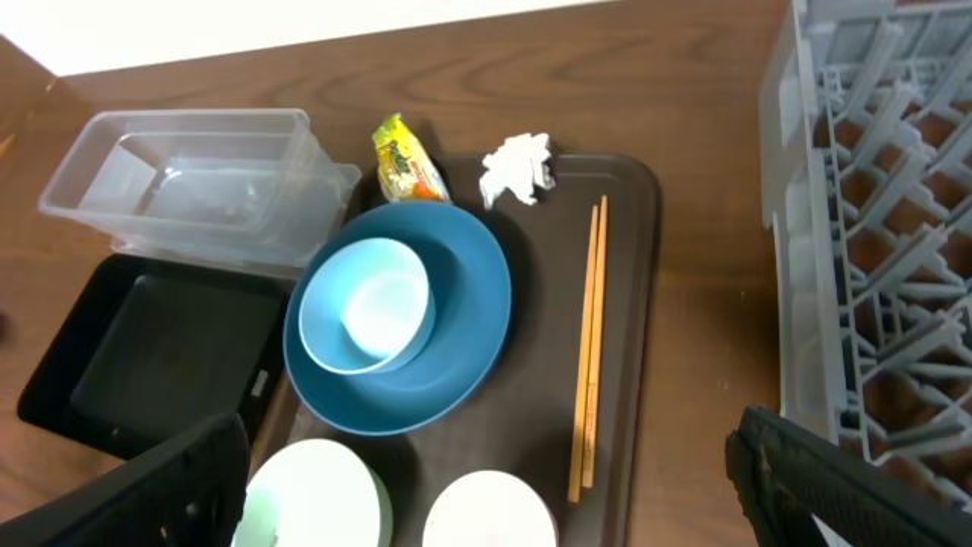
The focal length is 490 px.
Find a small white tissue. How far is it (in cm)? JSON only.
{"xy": [518, 172], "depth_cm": 44.7}
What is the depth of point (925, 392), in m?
0.302
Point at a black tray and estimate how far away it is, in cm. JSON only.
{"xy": [504, 433], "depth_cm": 37.9}
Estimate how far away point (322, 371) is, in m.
0.422
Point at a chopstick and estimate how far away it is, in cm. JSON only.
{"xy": [593, 243], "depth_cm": 42.4}
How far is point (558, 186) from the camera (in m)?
0.462
